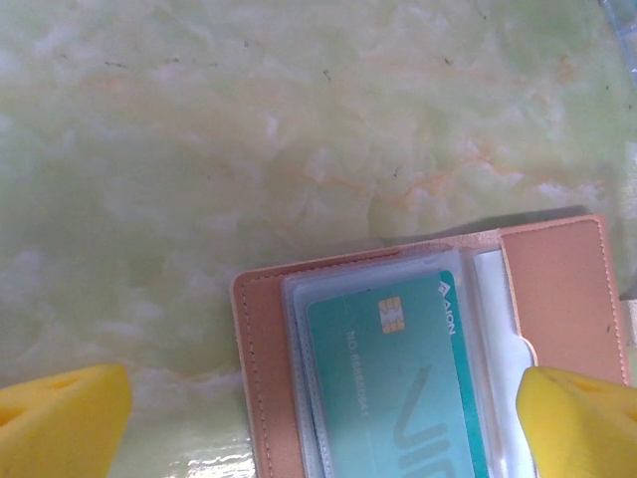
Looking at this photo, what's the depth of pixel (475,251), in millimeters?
The depth is 149 mm.
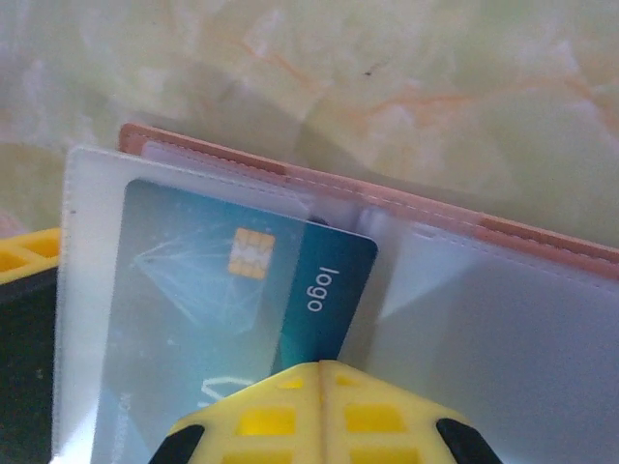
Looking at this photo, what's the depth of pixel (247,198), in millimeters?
The depth is 81 mm.
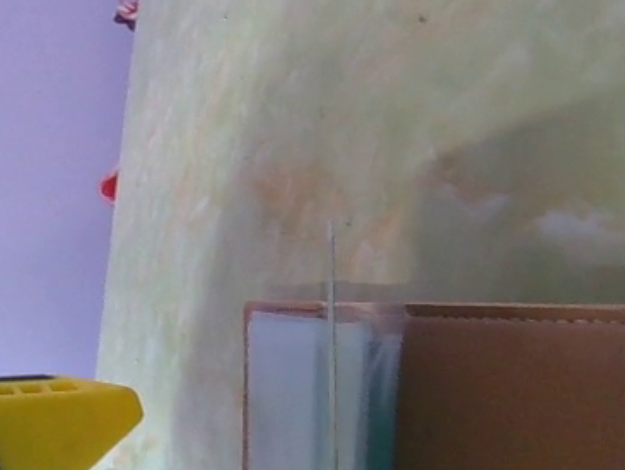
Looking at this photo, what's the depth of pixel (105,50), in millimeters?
The depth is 677 mm.
